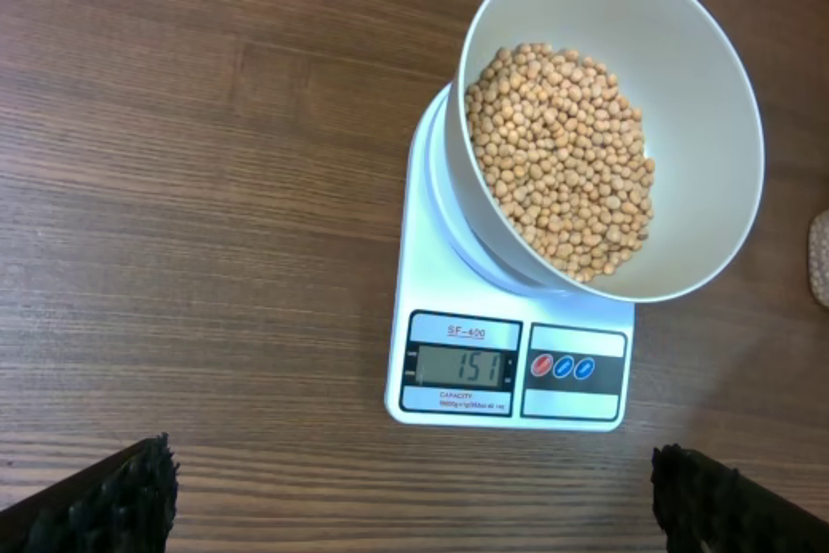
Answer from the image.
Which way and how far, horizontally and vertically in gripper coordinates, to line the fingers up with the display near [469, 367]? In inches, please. right: 0.9 in, down: 3.7 in
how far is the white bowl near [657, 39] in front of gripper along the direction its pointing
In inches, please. 9.3 in
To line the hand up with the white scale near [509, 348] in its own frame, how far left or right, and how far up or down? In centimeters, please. right: 4.6 cm, down: 8.9 cm
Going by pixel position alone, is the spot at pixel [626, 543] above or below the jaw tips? below
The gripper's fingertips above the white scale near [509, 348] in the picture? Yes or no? no
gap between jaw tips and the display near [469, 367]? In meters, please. 0.195 m
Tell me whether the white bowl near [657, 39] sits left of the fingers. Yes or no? no
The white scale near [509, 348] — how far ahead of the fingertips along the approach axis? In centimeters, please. 18.0 cm
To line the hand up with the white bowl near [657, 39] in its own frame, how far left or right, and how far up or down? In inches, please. right: 4.9 in, up: 2.8 in
